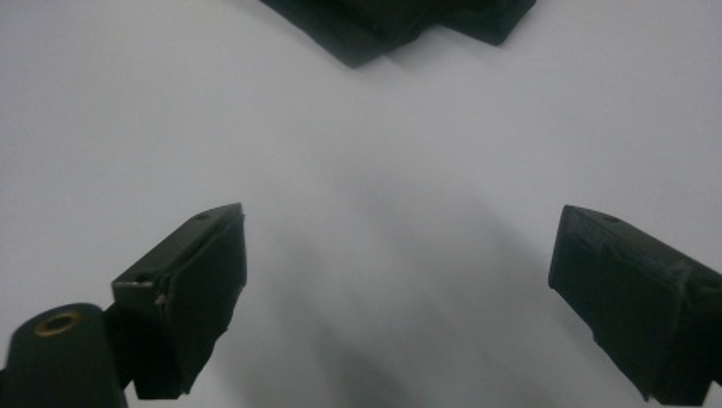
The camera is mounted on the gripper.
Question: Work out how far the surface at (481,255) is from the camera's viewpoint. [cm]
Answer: 13 cm, roughly.

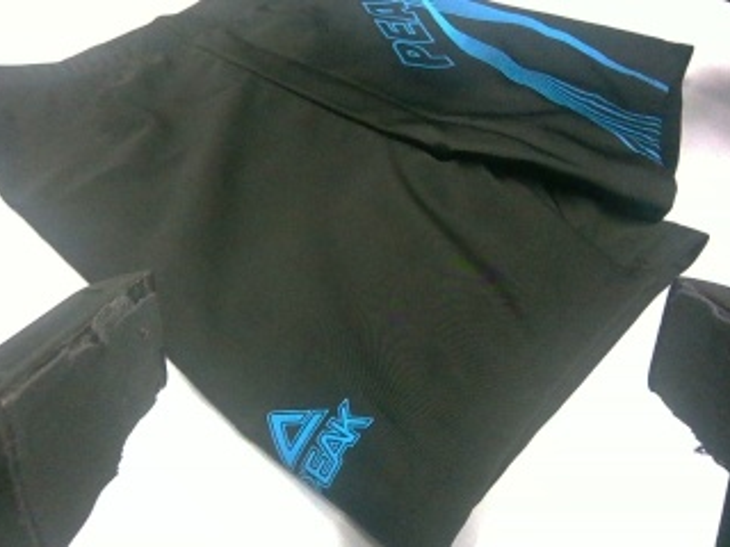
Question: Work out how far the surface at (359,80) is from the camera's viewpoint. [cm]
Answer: 30 cm, roughly.

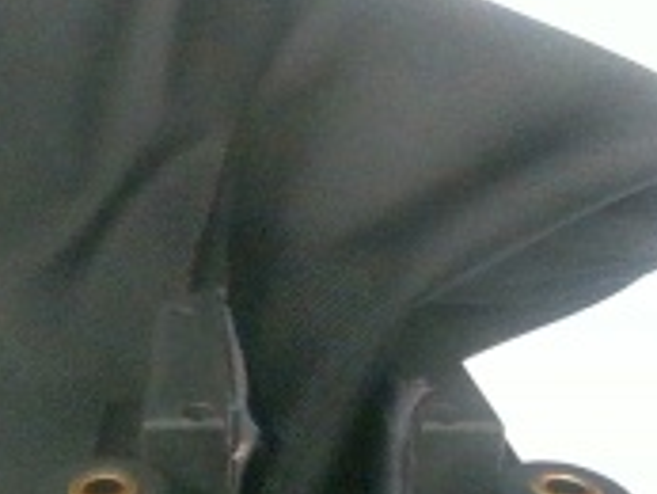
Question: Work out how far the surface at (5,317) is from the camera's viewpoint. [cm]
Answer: 11 cm, roughly.

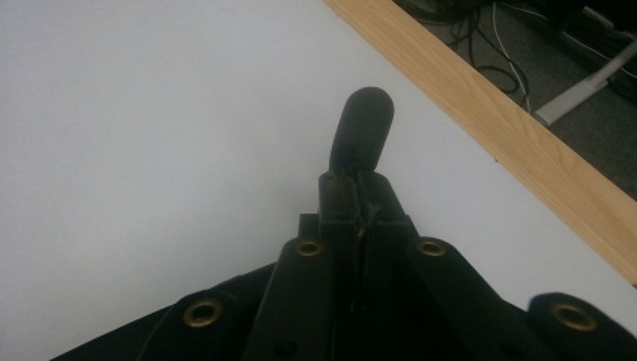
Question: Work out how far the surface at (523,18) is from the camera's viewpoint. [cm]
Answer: 155 cm, roughly.

